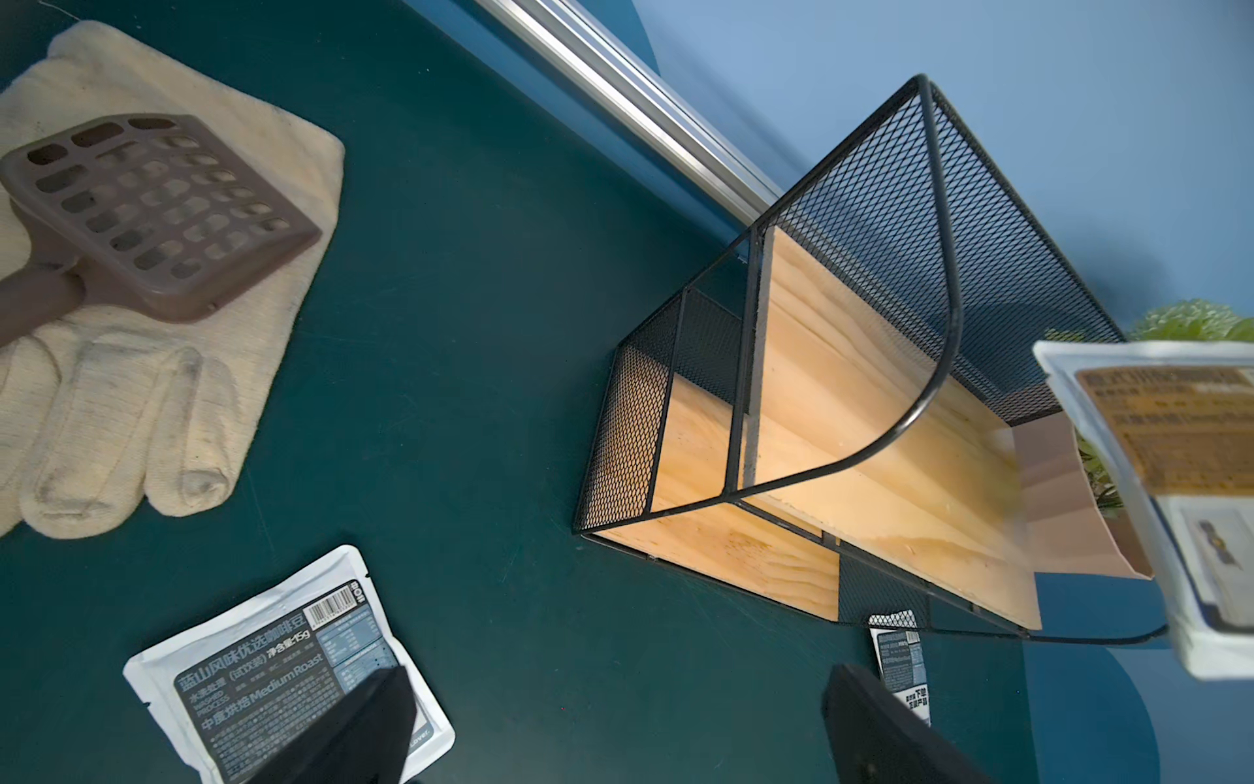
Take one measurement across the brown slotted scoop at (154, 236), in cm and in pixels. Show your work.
Real size ≈ 10.7 cm
Opposite edges: (140, 114), (164, 320)
Size in the image = √((164 − 140)² + (320 − 114)²) = 207 px
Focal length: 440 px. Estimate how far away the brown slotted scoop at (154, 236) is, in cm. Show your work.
Depth = focal length × real size / size in the image = 440 × 10.7 / 207 = 22.7 cm
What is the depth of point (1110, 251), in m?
0.419
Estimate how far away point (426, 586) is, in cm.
26.2
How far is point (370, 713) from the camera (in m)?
0.078
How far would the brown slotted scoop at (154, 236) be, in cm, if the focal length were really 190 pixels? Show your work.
Depth = focal length × real size / size in the image = 190 × 10.7 / 207 = 9.8 cm
